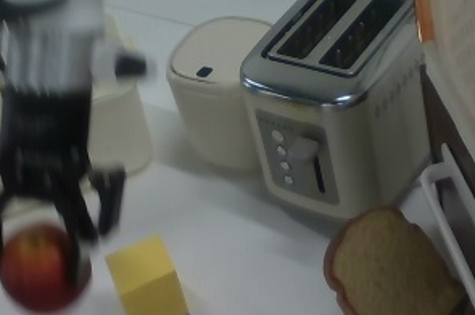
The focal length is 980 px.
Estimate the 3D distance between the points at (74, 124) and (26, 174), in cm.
6.4
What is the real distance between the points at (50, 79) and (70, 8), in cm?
5.8
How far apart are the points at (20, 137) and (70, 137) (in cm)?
4.0
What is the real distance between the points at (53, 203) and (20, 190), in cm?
3.4
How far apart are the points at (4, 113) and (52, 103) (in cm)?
4.6
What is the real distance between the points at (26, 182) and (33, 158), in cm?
2.2
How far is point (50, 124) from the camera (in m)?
0.781
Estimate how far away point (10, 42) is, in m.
0.774
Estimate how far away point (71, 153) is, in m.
0.807
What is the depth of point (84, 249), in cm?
81.5
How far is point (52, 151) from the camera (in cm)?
78.5
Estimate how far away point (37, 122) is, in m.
0.781
